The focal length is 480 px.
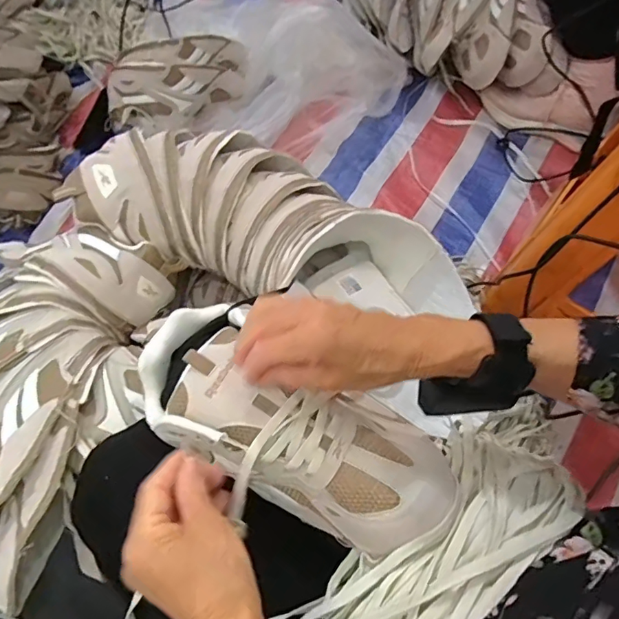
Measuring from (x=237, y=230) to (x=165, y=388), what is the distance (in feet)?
0.69

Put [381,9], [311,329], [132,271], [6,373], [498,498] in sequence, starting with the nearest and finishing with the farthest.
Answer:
[311,329] < [498,498] < [6,373] < [132,271] < [381,9]

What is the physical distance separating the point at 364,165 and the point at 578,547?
72.0 centimetres

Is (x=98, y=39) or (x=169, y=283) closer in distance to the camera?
(x=169, y=283)

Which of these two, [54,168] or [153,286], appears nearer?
[153,286]

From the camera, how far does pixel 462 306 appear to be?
519mm

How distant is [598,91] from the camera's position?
2.686 feet

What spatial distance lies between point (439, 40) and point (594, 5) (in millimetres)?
453

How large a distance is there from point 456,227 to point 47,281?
651 millimetres

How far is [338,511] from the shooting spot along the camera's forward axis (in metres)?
0.36

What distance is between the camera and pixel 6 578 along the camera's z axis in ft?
1.36

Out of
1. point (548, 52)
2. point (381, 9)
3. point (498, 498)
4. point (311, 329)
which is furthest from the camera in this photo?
point (381, 9)

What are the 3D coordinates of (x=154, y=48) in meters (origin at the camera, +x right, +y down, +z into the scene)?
(-0.269, -0.453, 0.830)

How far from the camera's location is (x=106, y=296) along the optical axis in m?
0.51

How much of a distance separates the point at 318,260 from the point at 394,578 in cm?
39.1

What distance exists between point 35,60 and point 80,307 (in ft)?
1.76

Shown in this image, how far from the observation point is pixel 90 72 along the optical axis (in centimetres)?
98.2

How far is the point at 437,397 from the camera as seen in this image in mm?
355

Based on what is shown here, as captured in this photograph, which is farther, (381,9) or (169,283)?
(381,9)

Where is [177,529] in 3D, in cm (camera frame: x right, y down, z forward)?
(-7.9, 13.3, 28.8)

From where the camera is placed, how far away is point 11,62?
747mm

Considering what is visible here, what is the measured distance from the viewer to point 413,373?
317mm

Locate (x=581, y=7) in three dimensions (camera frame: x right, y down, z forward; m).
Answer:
(0.600, -0.666, 1.055)
